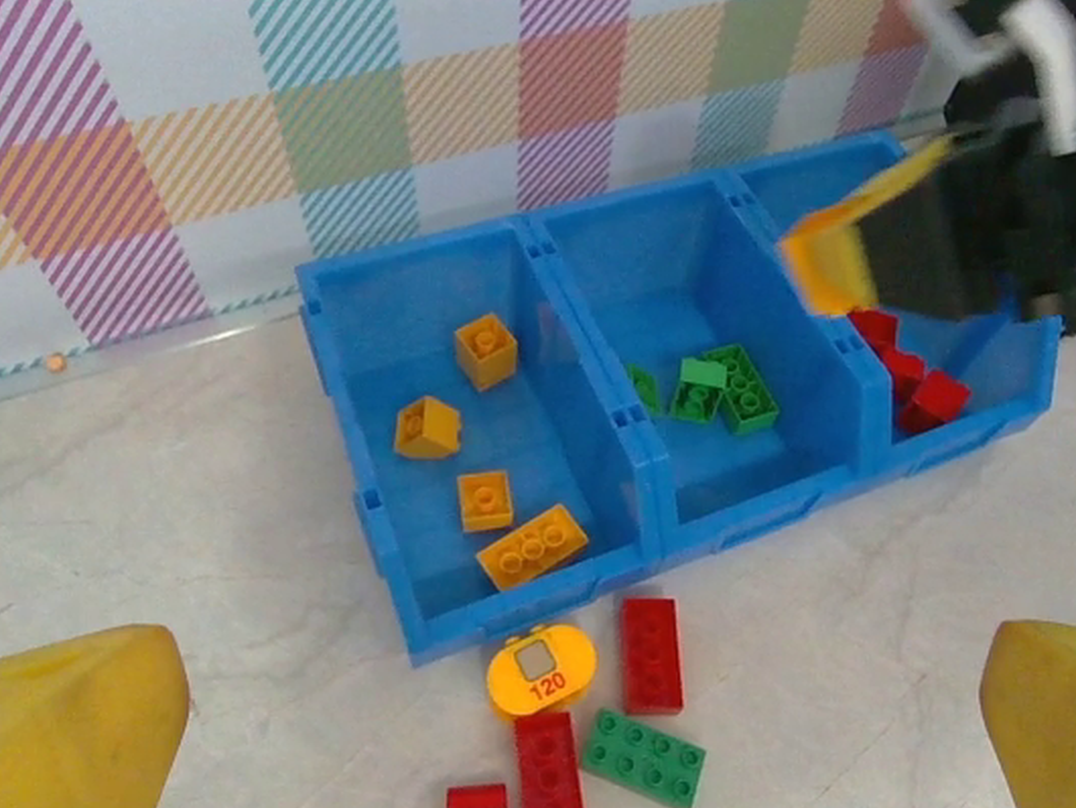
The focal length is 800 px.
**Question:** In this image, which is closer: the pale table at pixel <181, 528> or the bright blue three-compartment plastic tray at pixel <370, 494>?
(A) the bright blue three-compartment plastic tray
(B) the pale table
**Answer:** A

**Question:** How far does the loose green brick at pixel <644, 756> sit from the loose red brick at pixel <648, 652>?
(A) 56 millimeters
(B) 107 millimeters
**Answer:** A

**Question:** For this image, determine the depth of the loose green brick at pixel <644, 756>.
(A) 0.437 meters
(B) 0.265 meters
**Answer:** A

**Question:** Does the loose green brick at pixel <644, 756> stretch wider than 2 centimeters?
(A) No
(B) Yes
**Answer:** B

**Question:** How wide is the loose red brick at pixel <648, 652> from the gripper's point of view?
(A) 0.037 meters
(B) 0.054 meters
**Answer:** A

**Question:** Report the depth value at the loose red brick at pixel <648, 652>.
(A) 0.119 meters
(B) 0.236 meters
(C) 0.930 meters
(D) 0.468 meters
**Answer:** D

